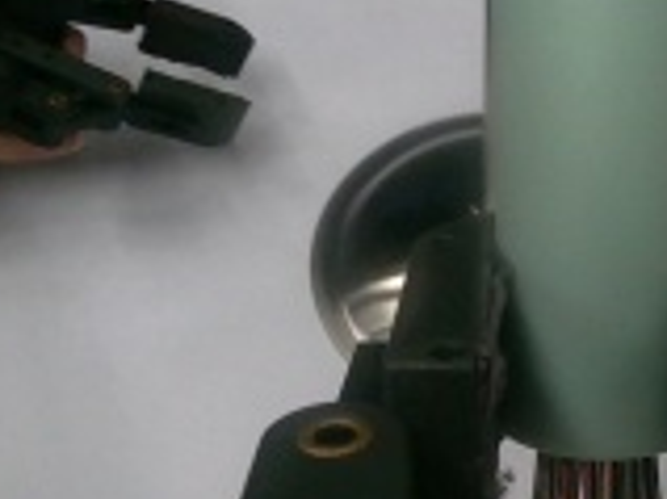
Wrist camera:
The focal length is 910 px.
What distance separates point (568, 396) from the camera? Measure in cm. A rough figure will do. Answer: About 9 centimetres.
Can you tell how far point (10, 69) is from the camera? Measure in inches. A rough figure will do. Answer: About 12 inches.
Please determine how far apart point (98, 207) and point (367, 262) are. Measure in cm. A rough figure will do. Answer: About 11 centimetres.
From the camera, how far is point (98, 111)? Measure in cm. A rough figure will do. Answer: About 33 centimetres.
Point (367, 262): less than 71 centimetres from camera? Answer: Yes.
